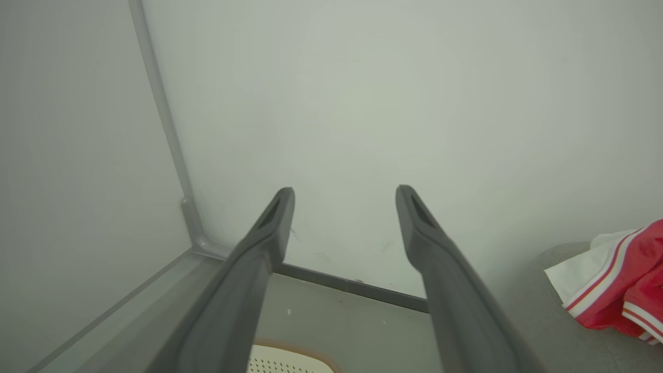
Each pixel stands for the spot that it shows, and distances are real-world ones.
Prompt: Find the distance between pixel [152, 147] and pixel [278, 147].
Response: About 33.6 cm

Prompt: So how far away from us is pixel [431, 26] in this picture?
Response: About 39.6 cm

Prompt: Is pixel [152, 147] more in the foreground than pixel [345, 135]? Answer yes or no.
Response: No

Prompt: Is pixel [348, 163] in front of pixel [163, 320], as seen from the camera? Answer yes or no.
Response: Yes

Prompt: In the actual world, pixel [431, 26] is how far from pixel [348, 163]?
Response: About 28.3 cm

